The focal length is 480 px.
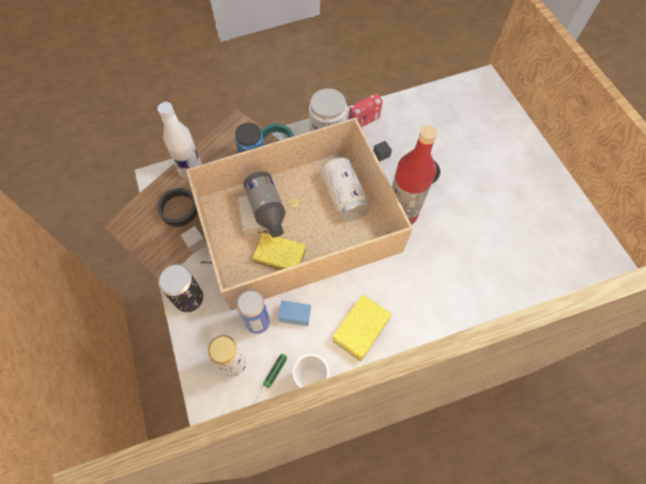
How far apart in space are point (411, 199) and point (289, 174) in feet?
1.049

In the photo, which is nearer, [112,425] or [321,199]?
[321,199]

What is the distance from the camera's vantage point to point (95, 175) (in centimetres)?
205.5

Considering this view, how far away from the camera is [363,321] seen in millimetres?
989

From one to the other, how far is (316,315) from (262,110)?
1.433 m

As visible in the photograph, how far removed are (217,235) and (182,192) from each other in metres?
0.142

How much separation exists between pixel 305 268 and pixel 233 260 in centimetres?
19.7

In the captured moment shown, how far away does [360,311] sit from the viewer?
99.7 cm

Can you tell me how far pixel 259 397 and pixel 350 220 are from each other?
0.431 metres

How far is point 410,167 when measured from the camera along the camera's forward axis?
93.5cm

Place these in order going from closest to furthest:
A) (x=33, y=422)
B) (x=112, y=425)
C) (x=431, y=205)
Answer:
(x=33, y=422) < (x=431, y=205) < (x=112, y=425)

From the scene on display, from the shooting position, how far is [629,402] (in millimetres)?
1706

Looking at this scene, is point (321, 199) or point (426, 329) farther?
point (321, 199)

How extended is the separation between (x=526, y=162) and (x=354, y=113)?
0.431 metres

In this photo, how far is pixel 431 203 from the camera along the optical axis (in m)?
1.148

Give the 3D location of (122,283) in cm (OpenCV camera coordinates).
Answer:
(-78.4, 16.4, 184.9)

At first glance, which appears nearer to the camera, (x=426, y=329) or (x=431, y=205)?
(x=426, y=329)

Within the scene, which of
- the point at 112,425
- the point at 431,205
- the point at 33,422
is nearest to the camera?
the point at 33,422

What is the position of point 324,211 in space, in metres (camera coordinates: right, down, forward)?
(0.003, -0.073, 1.131)

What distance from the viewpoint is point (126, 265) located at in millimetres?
1881

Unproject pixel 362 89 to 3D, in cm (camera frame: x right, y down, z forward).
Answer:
(18.3, -71.9, 226.9)

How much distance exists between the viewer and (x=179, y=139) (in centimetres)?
103.3

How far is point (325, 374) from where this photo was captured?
923mm
